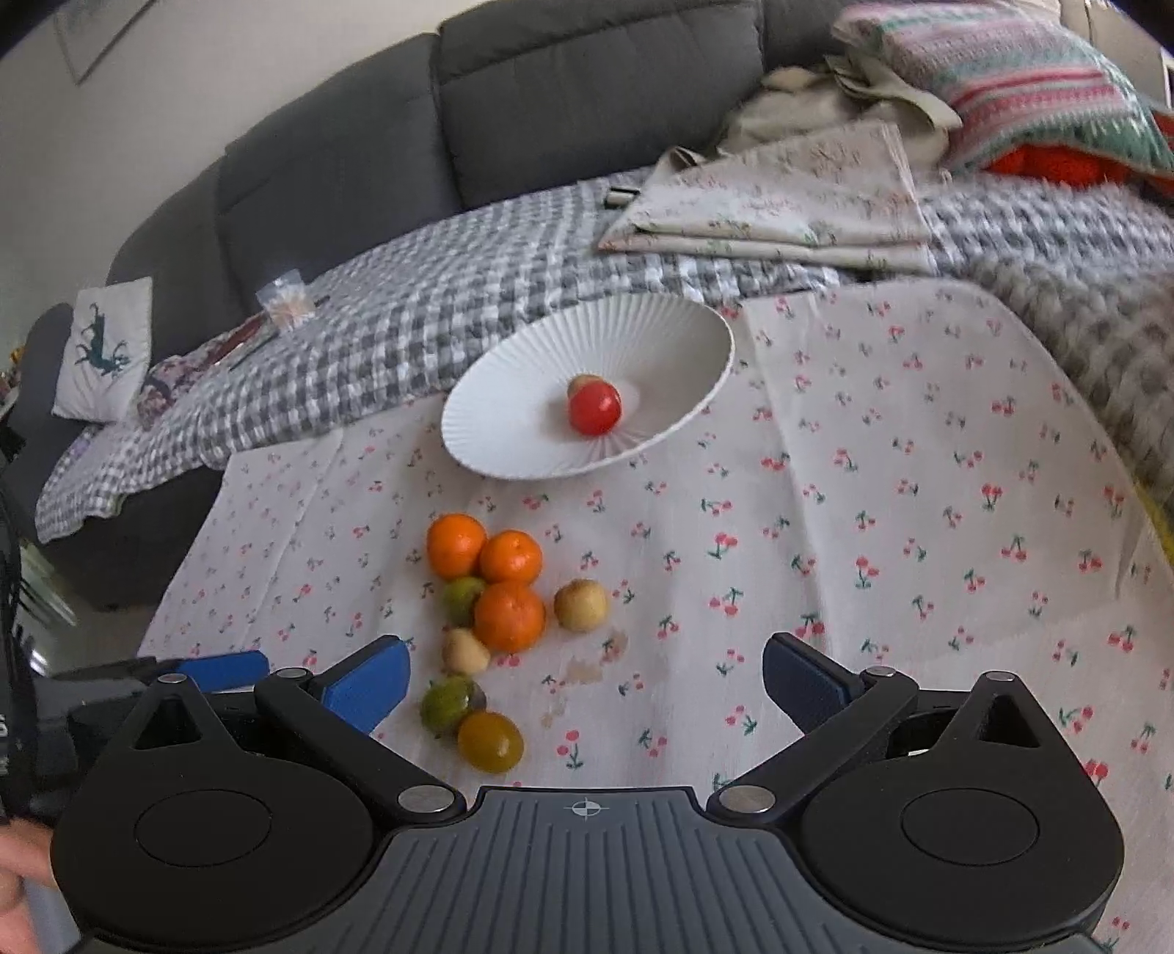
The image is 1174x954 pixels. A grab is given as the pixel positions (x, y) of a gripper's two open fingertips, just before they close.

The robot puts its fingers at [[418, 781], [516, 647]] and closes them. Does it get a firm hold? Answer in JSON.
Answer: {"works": false, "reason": "blocked"}

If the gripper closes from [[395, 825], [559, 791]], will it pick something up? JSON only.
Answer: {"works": false, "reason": "misses"}

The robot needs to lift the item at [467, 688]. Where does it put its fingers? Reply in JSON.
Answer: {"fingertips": [[446, 771], [511, 689]]}

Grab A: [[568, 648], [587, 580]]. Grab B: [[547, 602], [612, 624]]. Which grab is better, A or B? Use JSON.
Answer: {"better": "A", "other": "blocked"}

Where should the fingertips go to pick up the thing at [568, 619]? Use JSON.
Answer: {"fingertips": [[566, 569], [617, 658]]}

